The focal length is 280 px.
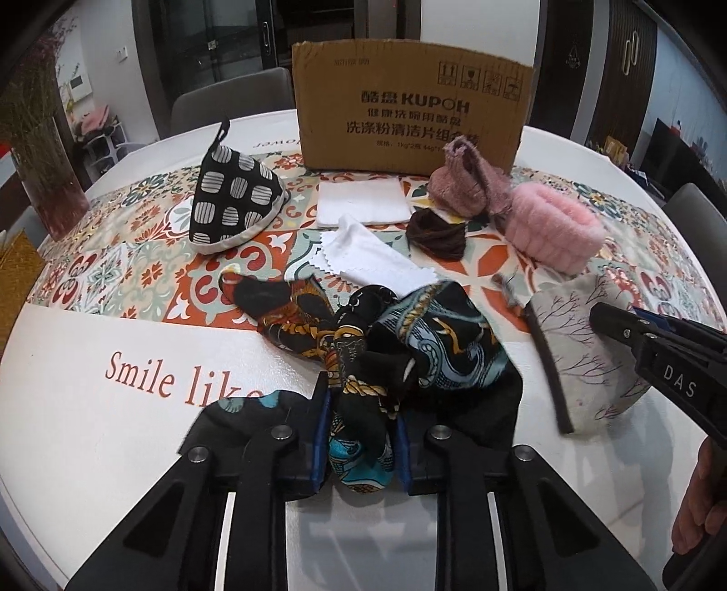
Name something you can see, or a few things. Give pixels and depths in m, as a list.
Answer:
- dark patterned scarf (409, 346): 0.088 m

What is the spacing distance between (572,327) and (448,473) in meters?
0.144

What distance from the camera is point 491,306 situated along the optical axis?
17.2cm

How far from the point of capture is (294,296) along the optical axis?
151mm

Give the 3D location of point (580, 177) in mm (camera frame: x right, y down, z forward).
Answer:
(377, -226, 327)

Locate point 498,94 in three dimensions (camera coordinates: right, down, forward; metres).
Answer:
(0.125, -0.195, 0.175)

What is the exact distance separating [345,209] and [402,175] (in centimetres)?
9.5

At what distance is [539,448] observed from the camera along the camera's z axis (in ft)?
0.381

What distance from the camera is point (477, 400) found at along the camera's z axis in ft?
0.324

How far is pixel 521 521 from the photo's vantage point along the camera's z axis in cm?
4.5

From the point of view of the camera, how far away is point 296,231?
0.220 metres

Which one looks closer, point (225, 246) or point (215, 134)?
point (225, 246)

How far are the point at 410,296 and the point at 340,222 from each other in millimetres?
130

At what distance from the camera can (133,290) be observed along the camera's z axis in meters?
0.191

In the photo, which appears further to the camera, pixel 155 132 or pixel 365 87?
pixel 155 132

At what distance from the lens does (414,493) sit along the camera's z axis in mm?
66

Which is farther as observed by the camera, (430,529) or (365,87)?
(365,87)

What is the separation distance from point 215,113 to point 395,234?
68.5 centimetres
